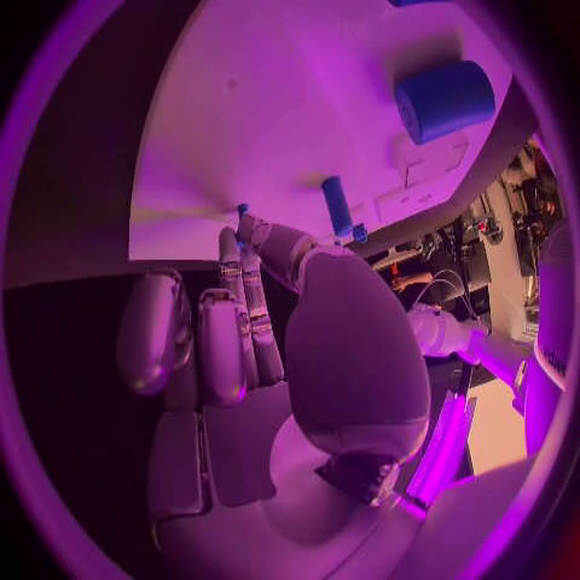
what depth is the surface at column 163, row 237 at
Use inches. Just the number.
5.1
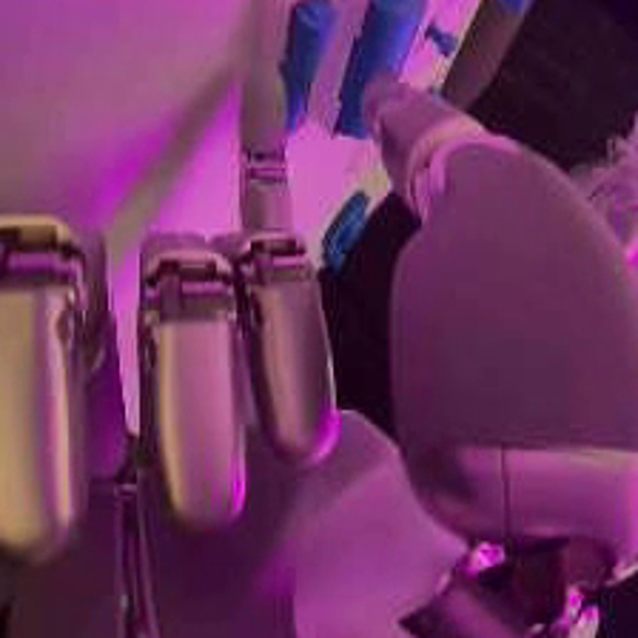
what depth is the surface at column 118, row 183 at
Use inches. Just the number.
4.4
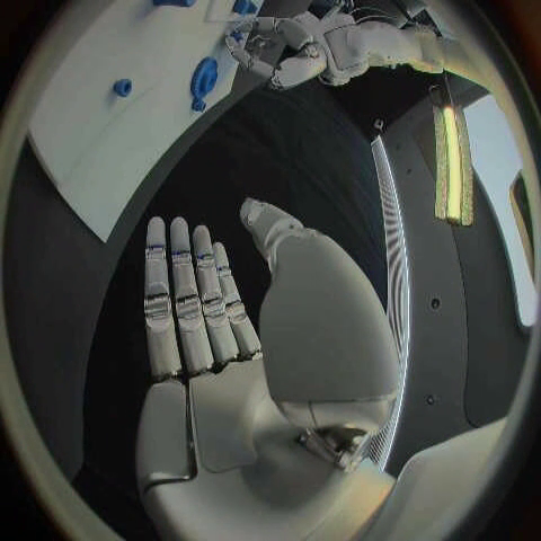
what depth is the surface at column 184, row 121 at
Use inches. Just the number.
7.7
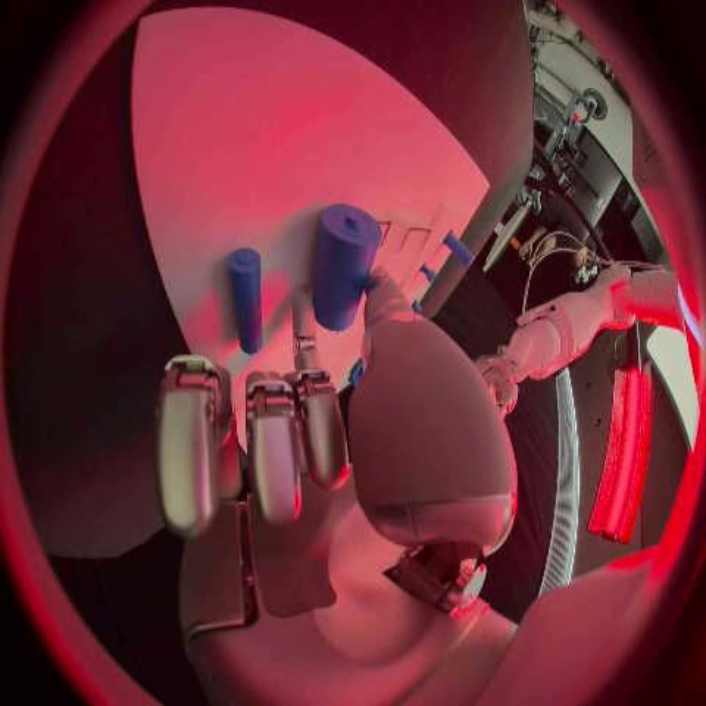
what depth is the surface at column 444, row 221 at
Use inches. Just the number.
8.0
